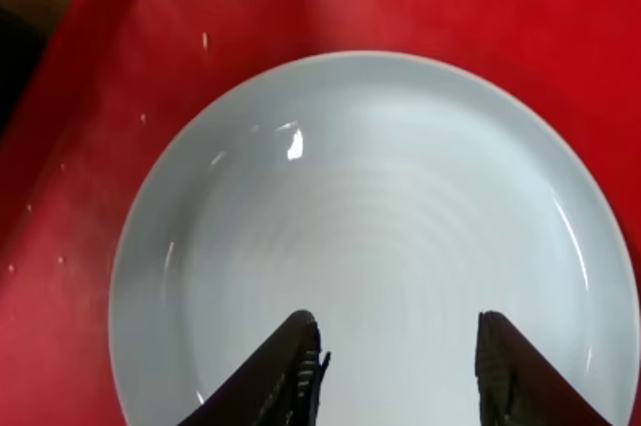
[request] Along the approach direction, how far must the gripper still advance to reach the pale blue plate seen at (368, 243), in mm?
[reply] 95 mm
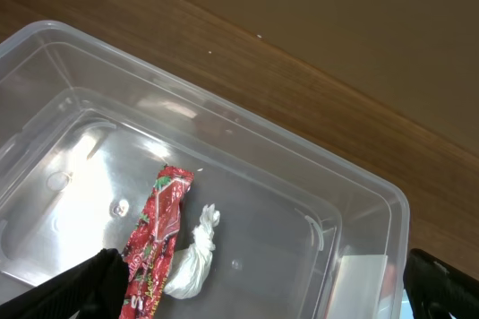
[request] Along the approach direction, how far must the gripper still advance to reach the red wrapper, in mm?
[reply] 123 mm
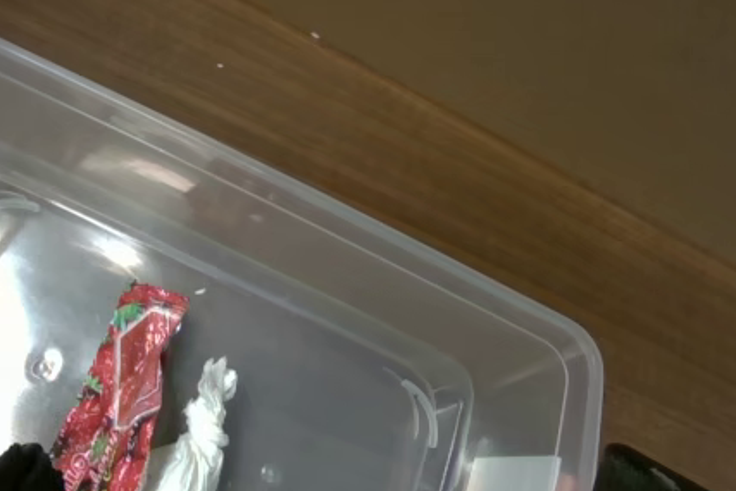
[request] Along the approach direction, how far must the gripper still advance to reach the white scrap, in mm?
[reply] 109 mm
